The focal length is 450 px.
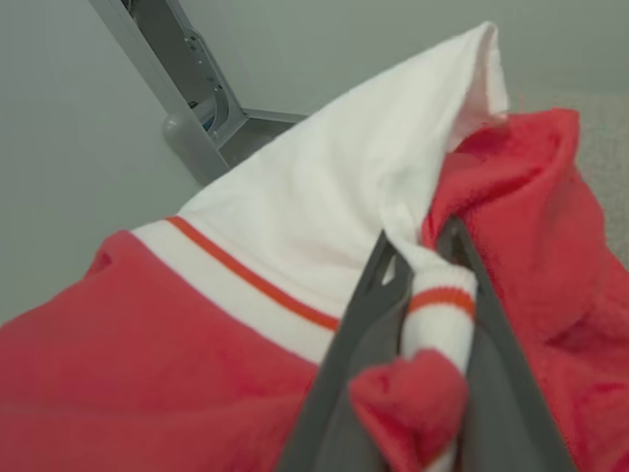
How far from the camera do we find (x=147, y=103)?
524mm

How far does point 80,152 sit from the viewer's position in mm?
481

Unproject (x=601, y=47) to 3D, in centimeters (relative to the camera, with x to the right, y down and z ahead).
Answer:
(30.9, -20.6, 41.6)

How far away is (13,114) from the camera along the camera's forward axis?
0.427 metres

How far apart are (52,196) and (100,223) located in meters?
0.059

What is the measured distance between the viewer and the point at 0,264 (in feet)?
1.503

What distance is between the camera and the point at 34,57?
425mm

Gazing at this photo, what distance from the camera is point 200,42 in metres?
0.746

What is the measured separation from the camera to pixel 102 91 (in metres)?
0.481

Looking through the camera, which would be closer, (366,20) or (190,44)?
(366,20)

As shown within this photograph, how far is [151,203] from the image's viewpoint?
1.851 ft

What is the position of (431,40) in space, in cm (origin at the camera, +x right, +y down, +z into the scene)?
(14.3, -24.4, 51.8)

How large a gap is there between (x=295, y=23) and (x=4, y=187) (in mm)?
392

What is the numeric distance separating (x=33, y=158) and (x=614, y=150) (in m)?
0.479

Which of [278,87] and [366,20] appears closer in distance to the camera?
[366,20]

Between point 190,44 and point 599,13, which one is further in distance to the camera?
point 190,44

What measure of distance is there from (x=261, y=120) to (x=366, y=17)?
0.331 meters
